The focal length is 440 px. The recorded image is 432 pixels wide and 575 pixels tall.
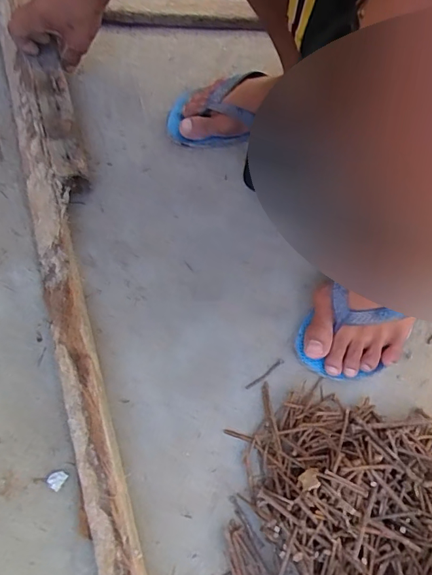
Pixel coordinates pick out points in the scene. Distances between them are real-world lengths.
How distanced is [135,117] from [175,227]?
0.19 m

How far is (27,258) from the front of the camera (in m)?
0.52

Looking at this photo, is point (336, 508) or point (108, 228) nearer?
point (336, 508)

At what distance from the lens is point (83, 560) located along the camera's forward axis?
39.8cm

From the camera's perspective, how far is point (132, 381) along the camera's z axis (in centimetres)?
46.8

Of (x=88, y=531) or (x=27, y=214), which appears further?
(x=27, y=214)

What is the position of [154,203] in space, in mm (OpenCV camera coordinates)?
(-77, -105, 553)

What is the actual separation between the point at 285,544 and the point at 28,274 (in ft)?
1.26

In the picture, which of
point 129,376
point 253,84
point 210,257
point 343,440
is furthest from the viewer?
point 253,84

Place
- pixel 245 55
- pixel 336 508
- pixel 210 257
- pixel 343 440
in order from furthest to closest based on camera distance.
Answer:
pixel 245 55 > pixel 210 257 > pixel 343 440 > pixel 336 508

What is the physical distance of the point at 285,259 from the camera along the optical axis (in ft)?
1.71

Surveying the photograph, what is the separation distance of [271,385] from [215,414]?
0.07 m

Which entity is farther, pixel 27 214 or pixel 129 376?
pixel 27 214

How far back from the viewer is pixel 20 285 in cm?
50.8

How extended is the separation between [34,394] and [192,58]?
1.700 feet

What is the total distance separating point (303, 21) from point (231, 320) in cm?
30.2

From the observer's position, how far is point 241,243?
53.1cm

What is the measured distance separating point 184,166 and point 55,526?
43.1 centimetres

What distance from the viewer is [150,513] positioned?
41.2cm

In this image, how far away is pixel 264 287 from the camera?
50.7 cm

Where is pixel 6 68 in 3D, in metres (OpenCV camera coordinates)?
(-0.297, -0.312, 0.630)

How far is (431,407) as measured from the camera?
17.80 inches

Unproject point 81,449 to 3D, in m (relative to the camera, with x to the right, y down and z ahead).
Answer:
(-0.123, 0.149, 0.405)
